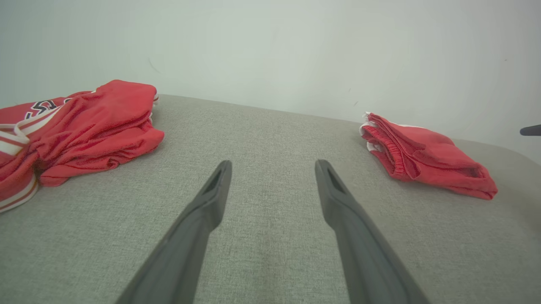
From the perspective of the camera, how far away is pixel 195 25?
49.5cm

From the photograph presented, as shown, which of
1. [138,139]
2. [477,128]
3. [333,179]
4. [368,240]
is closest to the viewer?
[368,240]

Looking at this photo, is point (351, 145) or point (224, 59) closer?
point (351, 145)

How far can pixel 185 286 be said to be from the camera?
61 millimetres

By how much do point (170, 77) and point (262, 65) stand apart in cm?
25.8

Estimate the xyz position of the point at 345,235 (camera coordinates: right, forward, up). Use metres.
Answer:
(0.026, 0.070, -0.026)

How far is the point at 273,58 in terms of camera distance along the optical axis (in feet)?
1.76

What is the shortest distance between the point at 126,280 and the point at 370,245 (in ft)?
0.58

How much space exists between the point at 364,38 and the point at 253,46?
28.3 cm

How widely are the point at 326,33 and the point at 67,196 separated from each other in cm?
58.3

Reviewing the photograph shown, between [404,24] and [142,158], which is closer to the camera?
[142,158]

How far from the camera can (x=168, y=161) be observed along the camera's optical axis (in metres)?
0.25

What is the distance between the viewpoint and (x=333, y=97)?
0.59 m

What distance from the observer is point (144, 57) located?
0.53 meters

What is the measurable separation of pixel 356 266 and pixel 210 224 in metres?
0.06

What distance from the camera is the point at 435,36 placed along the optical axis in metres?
0.51

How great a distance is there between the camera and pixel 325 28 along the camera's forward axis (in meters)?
0.50

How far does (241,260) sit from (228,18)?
54.0 centimetres

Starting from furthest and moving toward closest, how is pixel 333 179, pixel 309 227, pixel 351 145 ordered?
1. pixel 351 145
2. pixel 309 227
3. pixel 333 179

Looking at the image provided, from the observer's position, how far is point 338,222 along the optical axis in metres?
0.08

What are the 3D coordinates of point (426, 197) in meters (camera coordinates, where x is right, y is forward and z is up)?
(0.199, 0.259, -0.047)

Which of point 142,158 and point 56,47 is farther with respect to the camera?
point 56,47

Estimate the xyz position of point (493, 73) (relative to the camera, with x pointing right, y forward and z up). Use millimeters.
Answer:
(635, 551, 252)
